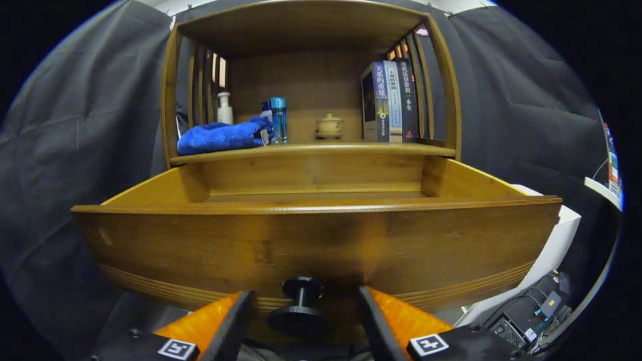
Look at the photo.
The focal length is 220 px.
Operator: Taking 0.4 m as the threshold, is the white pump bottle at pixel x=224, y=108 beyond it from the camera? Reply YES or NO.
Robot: YES
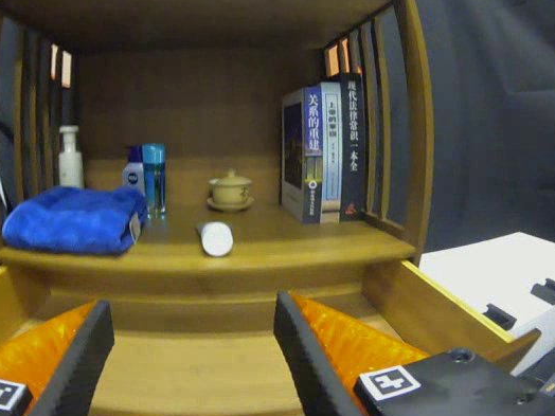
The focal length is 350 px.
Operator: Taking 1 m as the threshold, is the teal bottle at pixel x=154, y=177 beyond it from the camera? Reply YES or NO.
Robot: NO
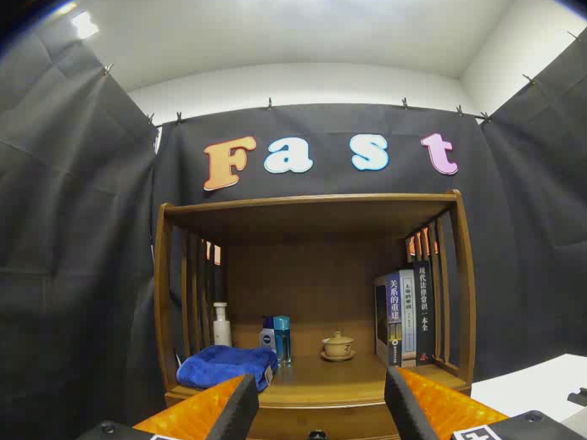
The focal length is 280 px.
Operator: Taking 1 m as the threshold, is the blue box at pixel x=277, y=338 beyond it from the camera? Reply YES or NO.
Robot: NO
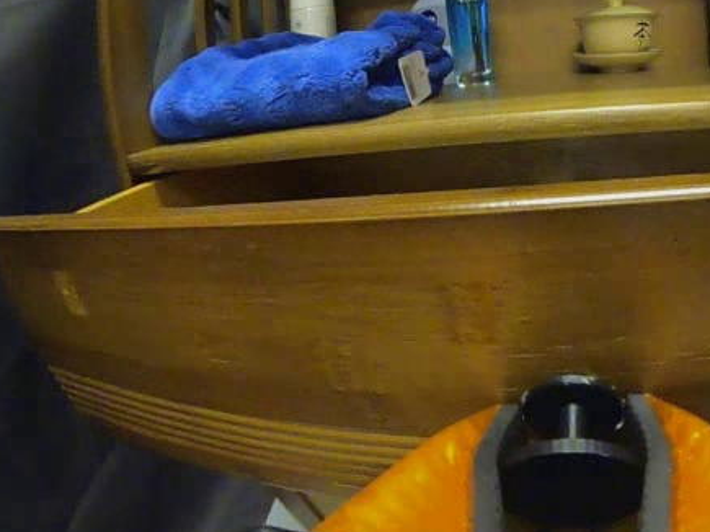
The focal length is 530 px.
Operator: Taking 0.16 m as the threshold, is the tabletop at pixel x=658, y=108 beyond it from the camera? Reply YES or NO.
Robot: YES
